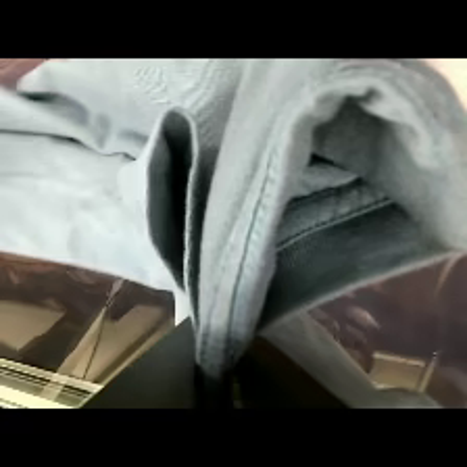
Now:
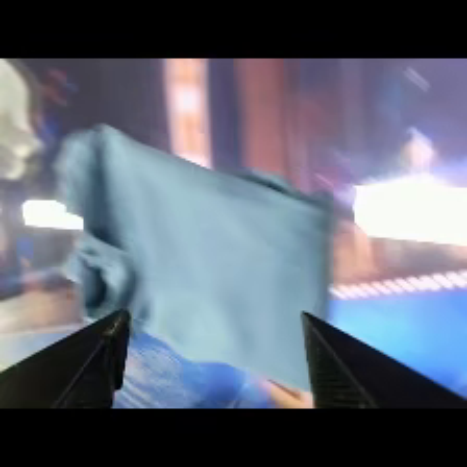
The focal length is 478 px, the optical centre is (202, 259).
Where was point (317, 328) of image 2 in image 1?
on the gripper
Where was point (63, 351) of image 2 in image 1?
on the gripper
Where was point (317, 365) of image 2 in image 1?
on the gripper
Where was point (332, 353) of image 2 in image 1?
on the gripper
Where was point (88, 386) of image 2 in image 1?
on the gripper
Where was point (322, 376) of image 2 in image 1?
on the gripper
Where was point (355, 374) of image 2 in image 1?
on the gripper
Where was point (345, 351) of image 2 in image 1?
on the gripper
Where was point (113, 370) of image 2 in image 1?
on the gripper
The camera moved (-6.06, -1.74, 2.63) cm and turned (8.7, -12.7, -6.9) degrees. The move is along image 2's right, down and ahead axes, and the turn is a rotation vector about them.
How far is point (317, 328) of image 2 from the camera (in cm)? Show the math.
Same point in image 1: it moves with the camera, so can't triangulate
Depth by eye ≈ 14.9 cm
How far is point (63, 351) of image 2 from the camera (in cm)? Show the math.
Same point in image 1: it moves with the camera, so can't triangulate
Depth by eye ≈ 12.6 cm
